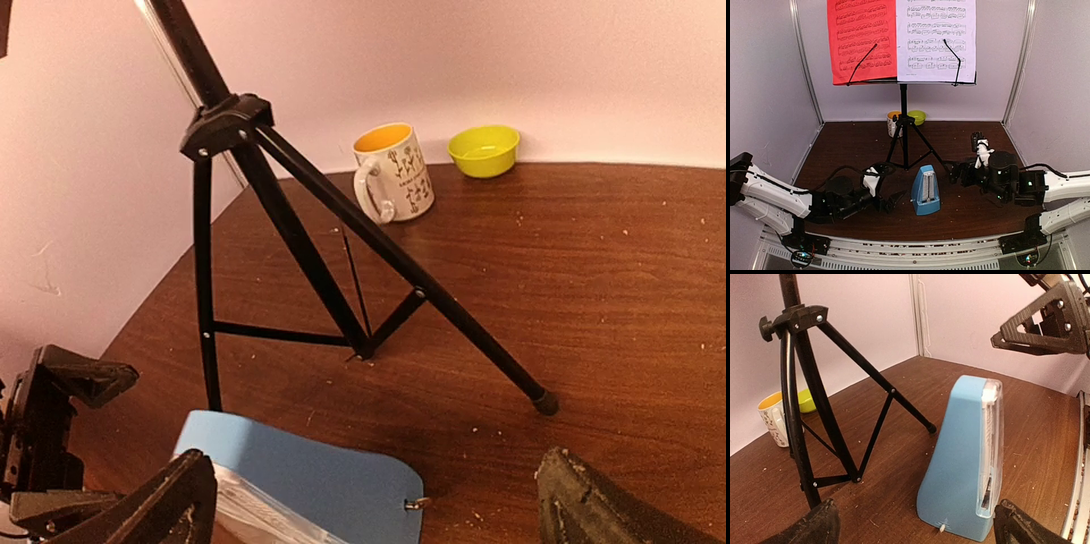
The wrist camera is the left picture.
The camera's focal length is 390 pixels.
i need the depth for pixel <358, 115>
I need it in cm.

Roughly 66.5 centimeters from the viewpoint.

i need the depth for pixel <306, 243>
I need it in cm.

Roughly 28.9 centimeters from the viewpoint.

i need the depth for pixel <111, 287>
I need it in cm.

Roughly 65.4 centimeters from the viewpoint.

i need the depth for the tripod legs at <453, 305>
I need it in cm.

Roughly 24.8 centimeters from the viewpoint.

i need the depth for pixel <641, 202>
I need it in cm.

Roughly 40.5 centimeters from the viewpoint.

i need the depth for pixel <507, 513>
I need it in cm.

Roughly 23.6 centimeters from the viewpoint.

